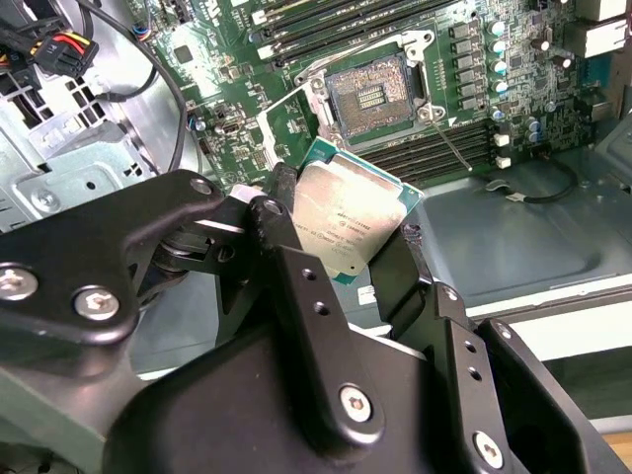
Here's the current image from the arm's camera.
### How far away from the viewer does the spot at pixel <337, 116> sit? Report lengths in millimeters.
About 301 mm.

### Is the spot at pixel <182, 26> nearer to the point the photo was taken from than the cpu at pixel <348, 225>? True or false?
False.

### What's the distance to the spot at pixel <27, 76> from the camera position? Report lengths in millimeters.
About 212 mm.

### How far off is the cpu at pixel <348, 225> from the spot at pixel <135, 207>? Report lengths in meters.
About 0.081 m.

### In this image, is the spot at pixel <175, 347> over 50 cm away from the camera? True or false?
False.

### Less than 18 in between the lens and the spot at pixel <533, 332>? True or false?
True.

